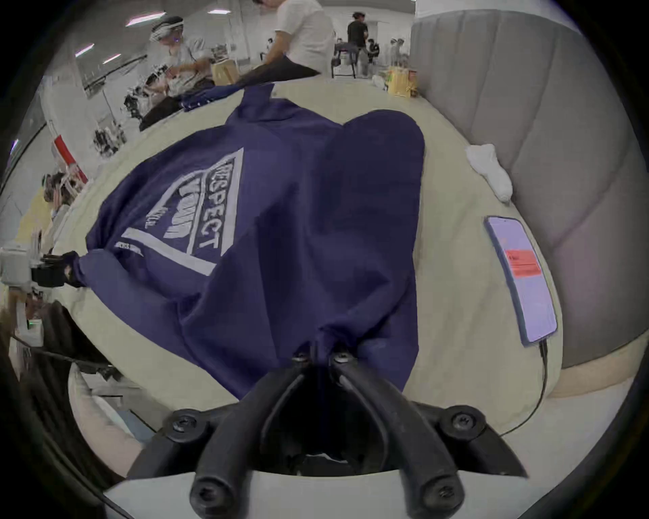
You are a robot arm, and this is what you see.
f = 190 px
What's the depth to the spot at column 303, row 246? That's 0.152 m.
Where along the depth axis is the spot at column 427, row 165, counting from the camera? The camera is 0.227 m from the spot at column 427, row 165.
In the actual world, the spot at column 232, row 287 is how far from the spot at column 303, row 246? I'd say 0.073 m.
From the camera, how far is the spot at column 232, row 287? 0.156 m or so.
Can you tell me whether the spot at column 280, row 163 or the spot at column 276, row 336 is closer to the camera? The spot at column 276, row 336 is closer.
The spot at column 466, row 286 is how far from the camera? Its depth is about 0.144 m.
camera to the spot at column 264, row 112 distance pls Roughly 0.259 m from the viewpoint.
